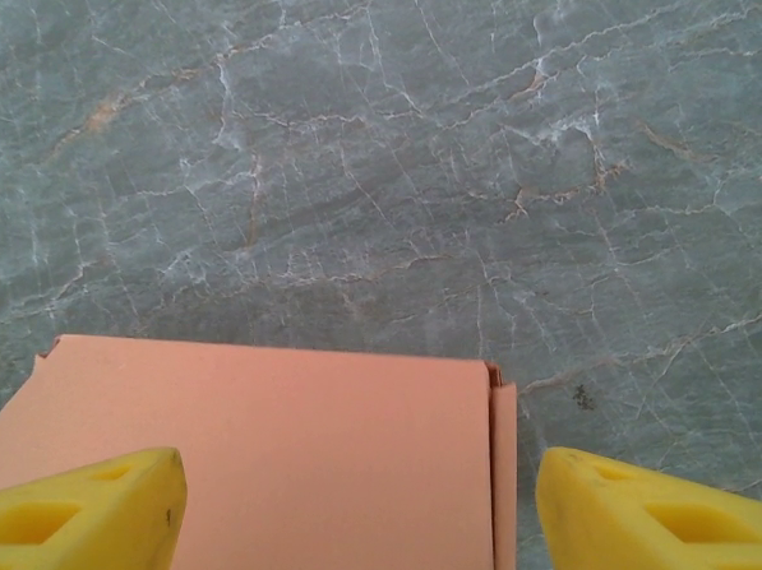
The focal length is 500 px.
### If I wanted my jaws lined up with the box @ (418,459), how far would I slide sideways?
right: 15 millimeters

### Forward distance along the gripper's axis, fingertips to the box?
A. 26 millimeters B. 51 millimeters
A

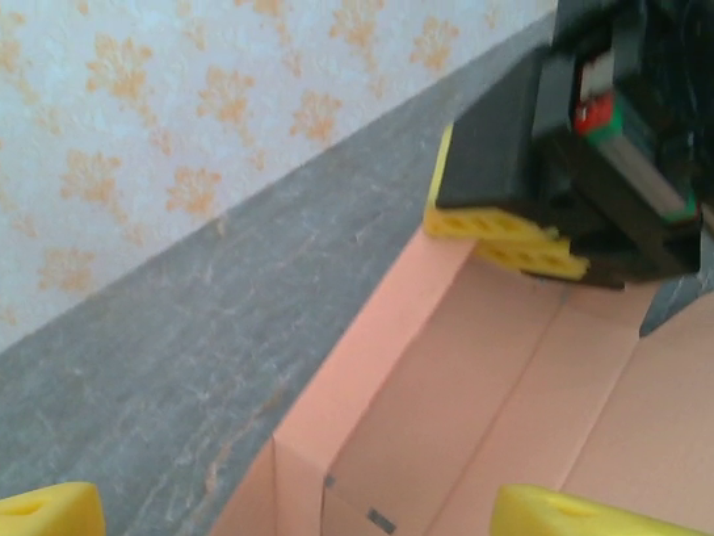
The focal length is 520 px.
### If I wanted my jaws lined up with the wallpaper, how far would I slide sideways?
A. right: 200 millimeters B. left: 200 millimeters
B

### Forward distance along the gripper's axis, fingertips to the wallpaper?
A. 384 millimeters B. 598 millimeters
A

